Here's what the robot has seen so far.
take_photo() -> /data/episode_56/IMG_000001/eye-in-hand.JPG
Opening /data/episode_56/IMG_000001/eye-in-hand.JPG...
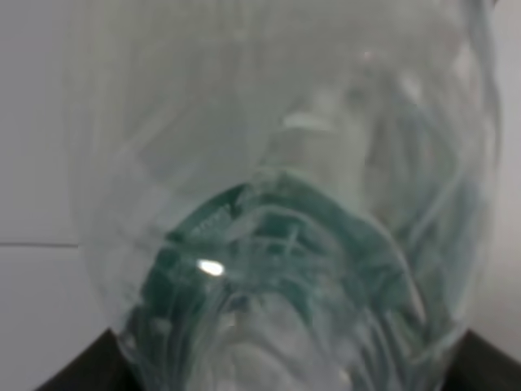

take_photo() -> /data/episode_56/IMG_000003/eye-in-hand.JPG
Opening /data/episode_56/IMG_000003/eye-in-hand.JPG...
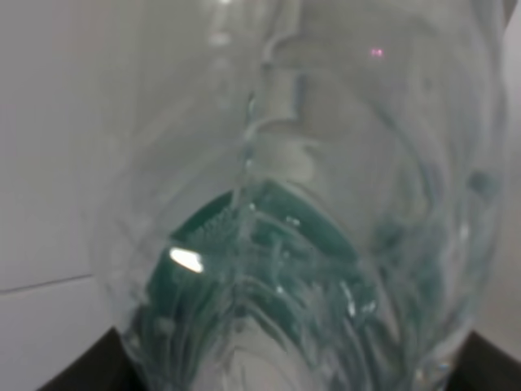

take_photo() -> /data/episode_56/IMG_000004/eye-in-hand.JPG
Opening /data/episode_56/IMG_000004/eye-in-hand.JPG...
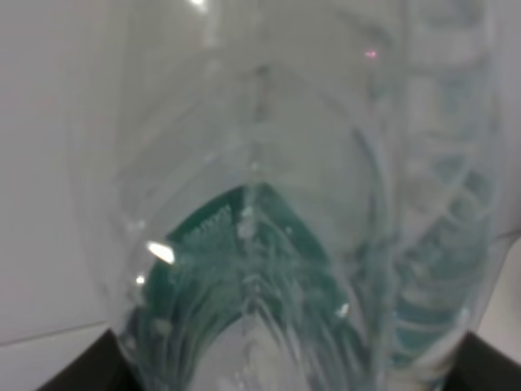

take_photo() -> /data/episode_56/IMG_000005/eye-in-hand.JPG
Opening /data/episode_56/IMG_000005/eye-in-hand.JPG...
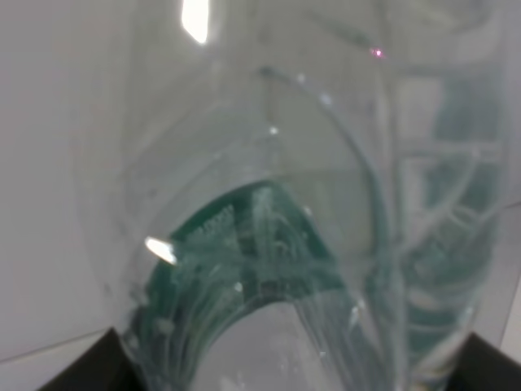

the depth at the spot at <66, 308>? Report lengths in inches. 9.0 inches.
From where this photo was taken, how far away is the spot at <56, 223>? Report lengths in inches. 8.5 inches.
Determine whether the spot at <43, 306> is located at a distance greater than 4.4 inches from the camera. Yes.
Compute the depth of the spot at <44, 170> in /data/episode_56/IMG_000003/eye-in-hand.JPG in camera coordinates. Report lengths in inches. 9.6 inches.
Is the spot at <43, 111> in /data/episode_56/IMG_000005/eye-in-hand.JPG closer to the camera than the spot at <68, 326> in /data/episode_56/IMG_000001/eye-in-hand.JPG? Yes.
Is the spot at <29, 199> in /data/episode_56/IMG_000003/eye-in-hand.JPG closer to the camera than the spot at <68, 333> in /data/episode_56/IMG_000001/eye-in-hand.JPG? Yes.
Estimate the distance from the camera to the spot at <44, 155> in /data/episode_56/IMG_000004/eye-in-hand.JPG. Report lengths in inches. 8.6 inches.
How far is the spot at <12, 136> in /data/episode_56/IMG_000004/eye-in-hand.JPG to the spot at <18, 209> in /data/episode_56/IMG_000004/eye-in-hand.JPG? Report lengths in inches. 1.3 inches.
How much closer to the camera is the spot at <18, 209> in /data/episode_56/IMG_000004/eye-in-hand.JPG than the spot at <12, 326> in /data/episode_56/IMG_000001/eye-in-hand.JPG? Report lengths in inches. 2.7 inches.
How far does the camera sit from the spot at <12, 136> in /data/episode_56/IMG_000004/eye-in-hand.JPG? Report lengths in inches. 8.4 inches.
